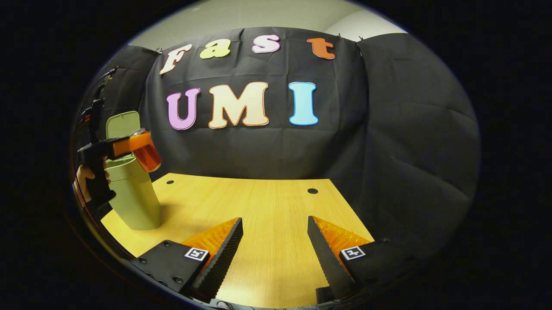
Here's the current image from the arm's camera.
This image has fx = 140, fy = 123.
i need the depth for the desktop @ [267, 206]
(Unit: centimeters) 55
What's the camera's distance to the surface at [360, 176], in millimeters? 804
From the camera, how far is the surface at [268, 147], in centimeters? 78
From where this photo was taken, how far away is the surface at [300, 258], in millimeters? 305
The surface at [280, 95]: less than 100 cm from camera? yes
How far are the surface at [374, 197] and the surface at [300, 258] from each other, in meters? 0.69
